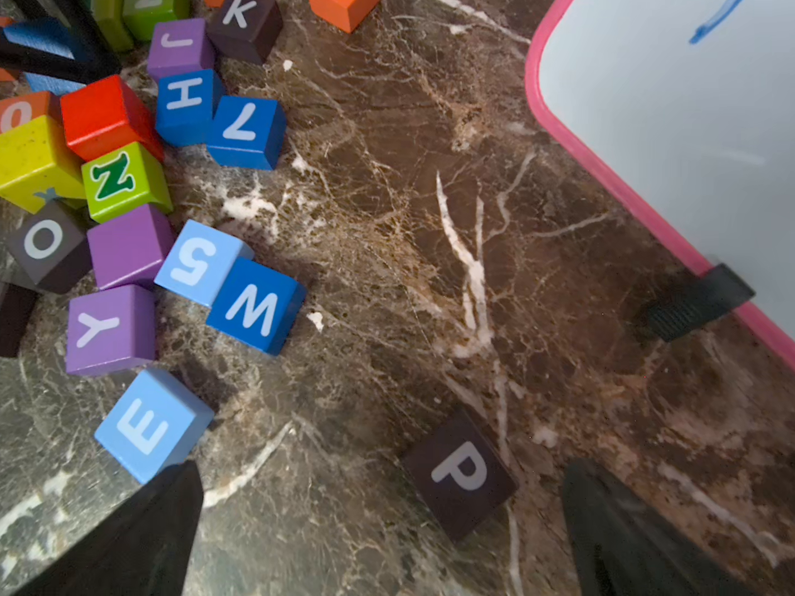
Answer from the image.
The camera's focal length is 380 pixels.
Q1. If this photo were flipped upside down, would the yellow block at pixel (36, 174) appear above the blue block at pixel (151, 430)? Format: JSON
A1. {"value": "no"}

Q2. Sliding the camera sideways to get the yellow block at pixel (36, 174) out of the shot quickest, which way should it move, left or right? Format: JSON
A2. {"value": "right"}

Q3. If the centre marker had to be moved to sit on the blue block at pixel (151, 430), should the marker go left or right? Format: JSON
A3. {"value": "left"}

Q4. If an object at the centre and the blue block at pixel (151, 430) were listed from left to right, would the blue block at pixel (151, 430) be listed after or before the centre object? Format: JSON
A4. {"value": "before"}

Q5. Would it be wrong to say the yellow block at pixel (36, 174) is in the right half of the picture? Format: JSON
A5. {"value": "yes"}

